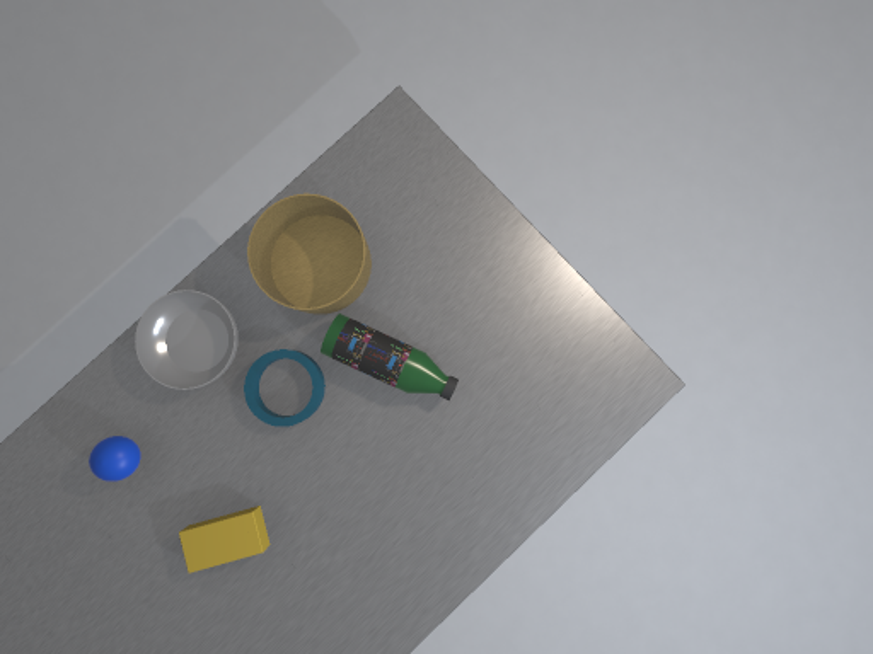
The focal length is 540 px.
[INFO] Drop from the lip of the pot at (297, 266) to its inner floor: 3in
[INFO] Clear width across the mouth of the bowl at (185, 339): 5in
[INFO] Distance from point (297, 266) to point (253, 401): 7in
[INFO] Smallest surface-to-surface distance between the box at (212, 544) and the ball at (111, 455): 4in
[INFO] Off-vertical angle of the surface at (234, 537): 90°
